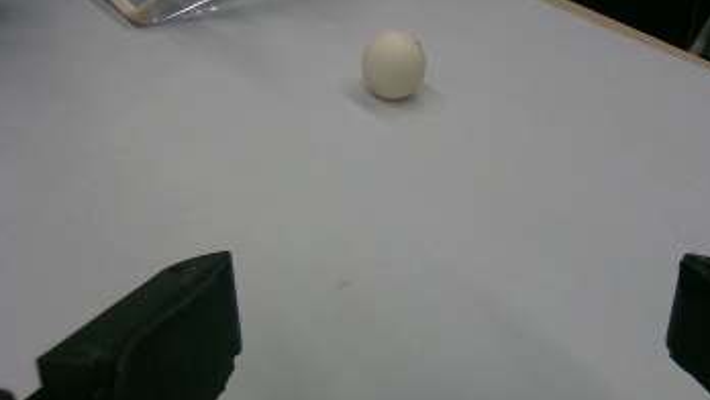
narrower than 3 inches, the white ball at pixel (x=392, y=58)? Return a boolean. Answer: true
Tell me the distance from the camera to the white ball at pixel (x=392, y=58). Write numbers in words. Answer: ten inches
